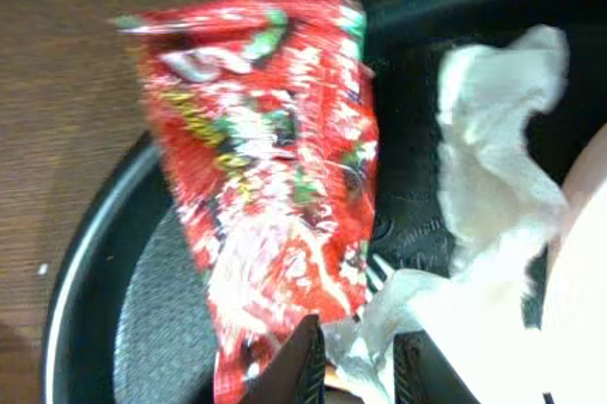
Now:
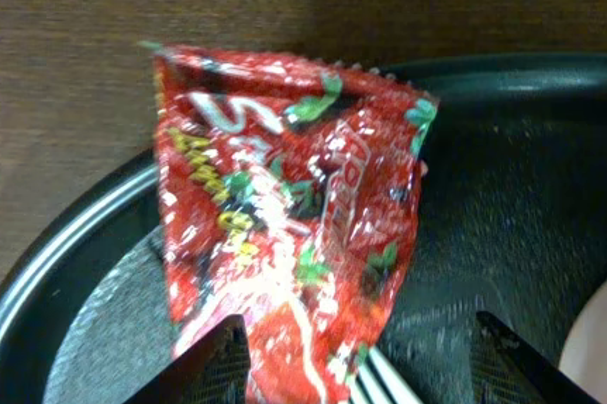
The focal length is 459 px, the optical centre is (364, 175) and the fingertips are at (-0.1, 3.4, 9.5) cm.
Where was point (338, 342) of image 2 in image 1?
[344, 248]
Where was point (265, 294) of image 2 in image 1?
[273, 225]
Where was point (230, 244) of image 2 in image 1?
[232, 183]
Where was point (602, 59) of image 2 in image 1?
out of view
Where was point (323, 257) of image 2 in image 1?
[310, 175]
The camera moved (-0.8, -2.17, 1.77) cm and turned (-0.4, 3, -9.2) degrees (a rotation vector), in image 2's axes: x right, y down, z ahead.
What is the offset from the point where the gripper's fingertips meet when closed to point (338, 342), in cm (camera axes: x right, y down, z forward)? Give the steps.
Same point in image 1: (344, 248)
Lens distortion: small
Corrected for the turn = (344, 248) rotated by (0.4, -3, 9.2) degrees = (309, 239)
Shift in y = 239 - 342 = -103 px
Pixels from centre = 239 - 175 = 64 px
Depth = (focal length · move down - pixels from centre · move ahead) / shift = (459 · (-2.17) - 64 · 1.77) / (-103) = (-996.03 - 113.28) / (-103) = -1109.31 / (-103) = 10.8 cm
Right of the camera = (x - centre x) · depth / focal length = (338 - 364) · 10.8 / 459 = -0.6 cm
Down from the camera = (y - centre y) · depth / focal length = (342 - 175) · 10.8 / 459 = 3.9 cm
From the fingertips = (right, down, depth) - fingertips = (-0.6, 3.9, 10.8) - (-0.1, 3.4, 9.5) = (-0.5, 0.5, 1.3) cm
Between the fingers? maybe
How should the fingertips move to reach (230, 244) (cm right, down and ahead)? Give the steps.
Same point in image 1: (232, 183)
Lens distortion: small
Corrected for the turn = (232, 183) rotated by (0.4, -3, 9.2) degrees = (206, 156)
Shift in y = 156 - 244 = -88 px
Pixels from centre = 156 - 175 = -19 px
Depth = (focal length · move down - pixels from centre · move ahead) / shift = (459 · (-2.17) - (-19) · 1.77) / (-88) = (-996.03 - (-33.63)) / (-88) = -962.4 / (-88) = 10.9 cm
Right of the camera = (x - centre x) · depth / focal length = (230 - 364) · 10.9 / 459 = -3.2 cm
Down from the camera = (y - centre y) · depth / focal length = (244 - 175) · 10.9 / 459 = 1.6 cm
From the fingertips = (right, down, depth) - fingertips = (-3.2, 1.6, 10.9) - (-0.1, 3.4, 9.5) = (-3.1, -1.8, 1.4) cm
Between the fingers? no
